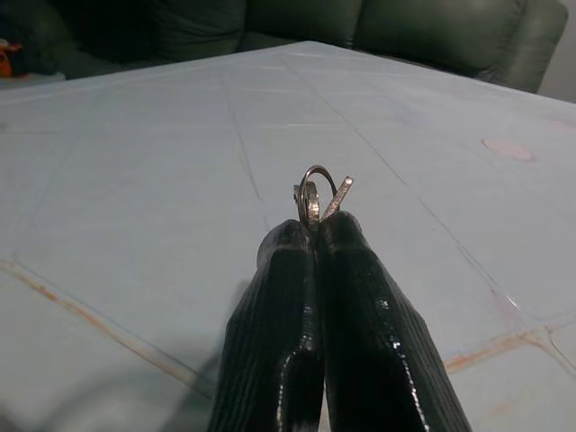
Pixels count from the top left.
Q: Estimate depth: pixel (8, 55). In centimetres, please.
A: About 105.1 centimetres.
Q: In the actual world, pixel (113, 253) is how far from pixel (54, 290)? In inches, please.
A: About 1.1 inches.
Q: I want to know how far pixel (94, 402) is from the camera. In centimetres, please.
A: About 11.3 centimetres.
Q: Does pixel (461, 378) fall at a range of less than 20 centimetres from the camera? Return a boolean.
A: True
